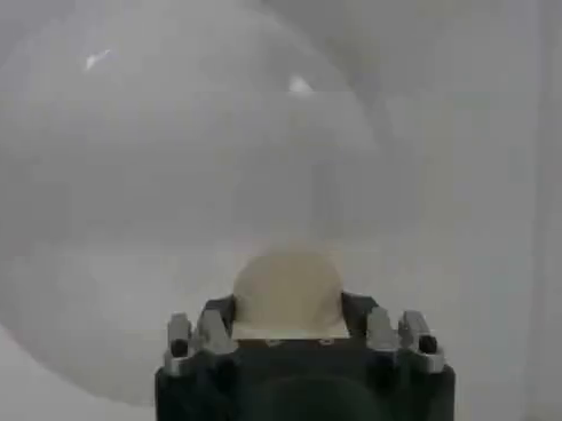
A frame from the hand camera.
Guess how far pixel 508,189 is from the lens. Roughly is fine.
It's roughly 15 in from the lens.
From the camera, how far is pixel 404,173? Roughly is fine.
Close to 13 in.
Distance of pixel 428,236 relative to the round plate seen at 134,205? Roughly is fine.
Close to 10 in.
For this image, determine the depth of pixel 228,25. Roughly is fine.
11 in or so.
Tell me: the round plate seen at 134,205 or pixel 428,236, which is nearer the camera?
The round plate seen at 134,205, by the look of it.
